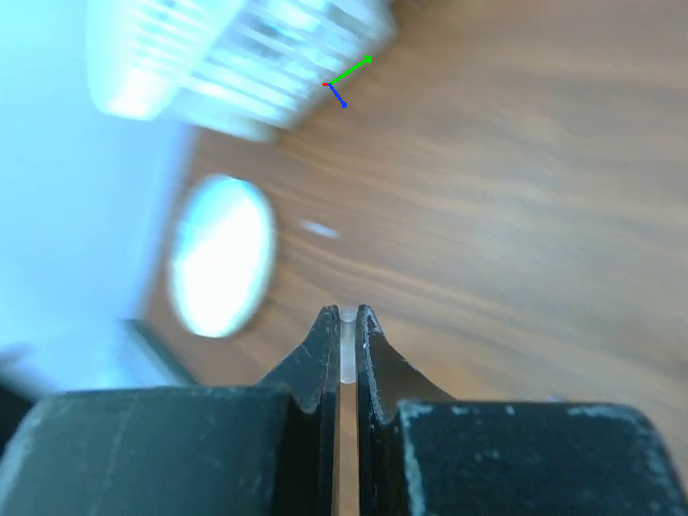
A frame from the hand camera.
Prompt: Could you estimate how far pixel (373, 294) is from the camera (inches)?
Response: 15

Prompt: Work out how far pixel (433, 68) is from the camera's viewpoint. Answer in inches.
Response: 15

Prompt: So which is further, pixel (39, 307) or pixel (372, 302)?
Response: pixel (39, 307)

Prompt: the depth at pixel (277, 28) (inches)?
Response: 15

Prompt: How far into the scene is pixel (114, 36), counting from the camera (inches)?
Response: 24

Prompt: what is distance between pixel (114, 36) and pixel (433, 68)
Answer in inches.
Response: 19

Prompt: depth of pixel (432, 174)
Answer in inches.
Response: 15

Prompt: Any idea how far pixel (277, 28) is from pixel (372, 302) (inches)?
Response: 10

